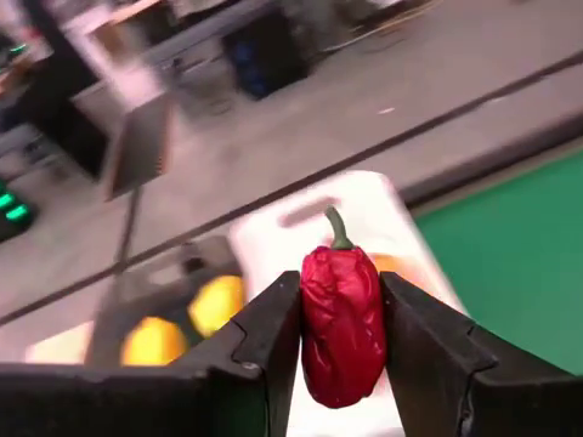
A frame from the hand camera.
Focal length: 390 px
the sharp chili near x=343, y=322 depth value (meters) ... 0.088
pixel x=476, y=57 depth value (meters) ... 1.990
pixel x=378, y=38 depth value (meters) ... 2.606
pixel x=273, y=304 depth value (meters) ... 0.083
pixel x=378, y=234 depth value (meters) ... 0.298
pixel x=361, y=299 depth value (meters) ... 0.090
